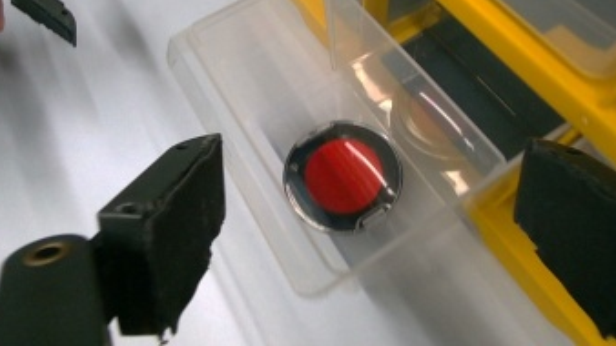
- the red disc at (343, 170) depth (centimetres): 20.7
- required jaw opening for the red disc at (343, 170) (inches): 1.5
